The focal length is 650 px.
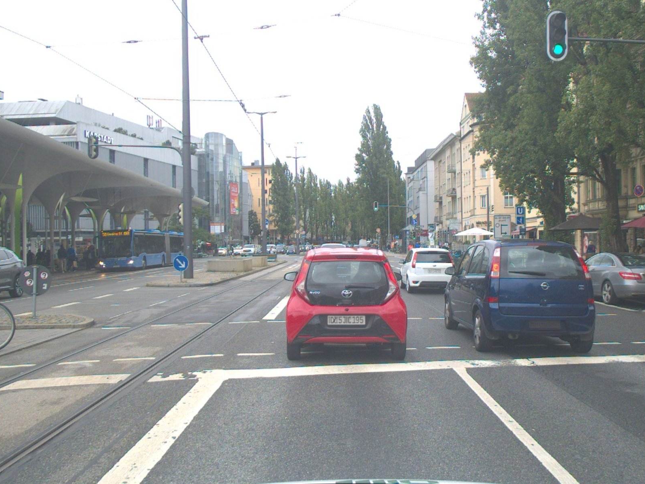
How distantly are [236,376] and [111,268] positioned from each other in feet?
139

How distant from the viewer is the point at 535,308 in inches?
342

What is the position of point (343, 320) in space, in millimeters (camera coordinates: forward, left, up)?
(8132, -259, -934)

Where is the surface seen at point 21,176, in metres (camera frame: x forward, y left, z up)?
(37.84, 17.10, 3.56)

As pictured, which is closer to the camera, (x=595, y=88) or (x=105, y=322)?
(x=105, y=322)

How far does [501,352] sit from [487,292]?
846 mm

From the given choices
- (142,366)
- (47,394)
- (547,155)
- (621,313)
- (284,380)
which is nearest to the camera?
(47,394)

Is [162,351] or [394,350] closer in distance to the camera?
[394,350]

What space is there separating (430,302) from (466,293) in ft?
23.6

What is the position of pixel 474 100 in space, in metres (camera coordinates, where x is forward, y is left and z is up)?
(39.53, -9.32, 8.27)

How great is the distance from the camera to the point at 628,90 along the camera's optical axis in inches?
916

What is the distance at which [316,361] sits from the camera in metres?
8.46

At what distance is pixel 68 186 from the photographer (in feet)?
159

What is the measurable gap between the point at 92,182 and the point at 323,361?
43708 millimetres

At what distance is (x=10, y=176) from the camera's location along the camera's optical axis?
37.7 meters

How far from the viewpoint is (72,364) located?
8.59 m

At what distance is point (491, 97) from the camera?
38.7 m

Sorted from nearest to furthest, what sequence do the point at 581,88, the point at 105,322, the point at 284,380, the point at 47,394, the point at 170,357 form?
the point at 47,394 → the point at 284,380 → the point at 170,357 → the point at 105,322 → the point at 581,88

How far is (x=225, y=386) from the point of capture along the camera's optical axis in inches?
284

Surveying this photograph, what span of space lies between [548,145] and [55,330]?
987 inches

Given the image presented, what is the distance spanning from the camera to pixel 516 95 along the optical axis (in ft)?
103

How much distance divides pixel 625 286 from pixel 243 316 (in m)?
10.2
